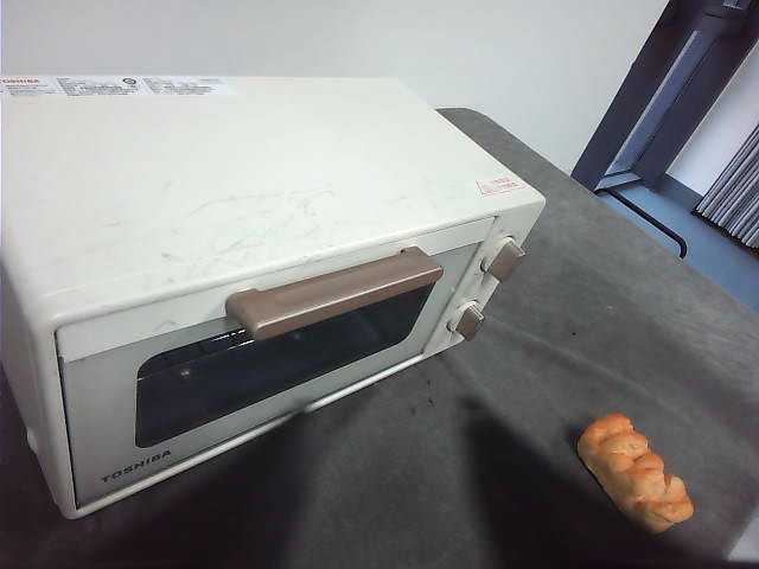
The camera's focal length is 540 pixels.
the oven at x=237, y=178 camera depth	324 mm
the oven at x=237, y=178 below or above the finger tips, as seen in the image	above
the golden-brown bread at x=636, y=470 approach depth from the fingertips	274 mm
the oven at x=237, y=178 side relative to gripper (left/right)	left
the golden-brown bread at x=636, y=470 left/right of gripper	right
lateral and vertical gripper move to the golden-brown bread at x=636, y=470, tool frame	211 mm to the right / 240 mm down
